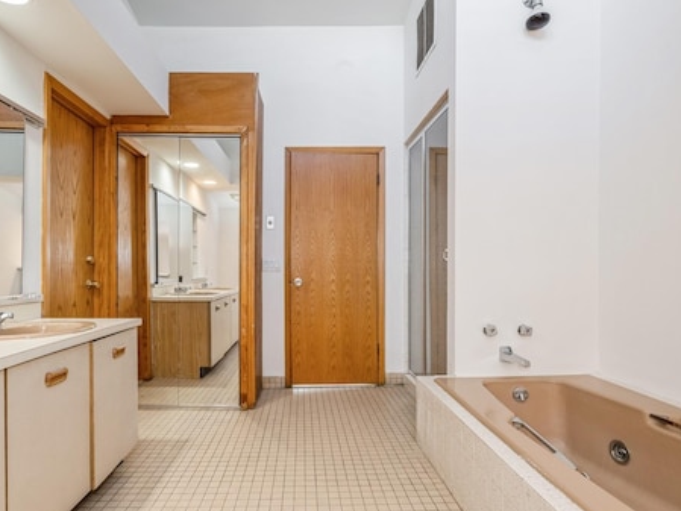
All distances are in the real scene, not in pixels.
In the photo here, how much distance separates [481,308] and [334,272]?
4.74 feet

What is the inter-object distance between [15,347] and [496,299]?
83.4 inches

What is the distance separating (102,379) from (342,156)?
2472mm

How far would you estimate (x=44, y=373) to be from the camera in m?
1.24

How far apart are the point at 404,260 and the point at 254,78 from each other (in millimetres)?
1841

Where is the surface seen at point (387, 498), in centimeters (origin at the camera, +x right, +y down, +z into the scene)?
(20, 107, 170)

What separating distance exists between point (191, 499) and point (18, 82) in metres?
2.10

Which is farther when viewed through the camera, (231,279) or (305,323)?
(305,323)

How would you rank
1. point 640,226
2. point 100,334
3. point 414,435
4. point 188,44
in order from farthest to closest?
point 188,44 → point 414,435 → point 640,226 → point 100,334

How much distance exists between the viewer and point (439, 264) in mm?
2725

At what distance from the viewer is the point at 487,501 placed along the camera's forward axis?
141 centimetres

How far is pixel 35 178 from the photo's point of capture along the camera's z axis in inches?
74.1

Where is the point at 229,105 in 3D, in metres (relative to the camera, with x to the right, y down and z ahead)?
(-0.79, -1.05, 2.70)

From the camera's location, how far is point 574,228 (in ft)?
7.16

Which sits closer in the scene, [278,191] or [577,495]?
[577,495]

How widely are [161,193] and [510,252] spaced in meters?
2.29

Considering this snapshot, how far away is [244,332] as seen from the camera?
8.82ft

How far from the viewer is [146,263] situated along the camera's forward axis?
2696 mm

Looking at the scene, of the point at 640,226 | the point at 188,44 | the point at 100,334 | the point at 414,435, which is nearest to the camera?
the point at 100,334

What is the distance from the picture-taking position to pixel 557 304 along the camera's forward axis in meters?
2.18

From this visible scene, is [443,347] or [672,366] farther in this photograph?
[443,347]

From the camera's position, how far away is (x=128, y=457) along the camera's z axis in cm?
199

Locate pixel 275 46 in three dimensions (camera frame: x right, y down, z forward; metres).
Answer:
(-0.57, -1.78, 3.31)
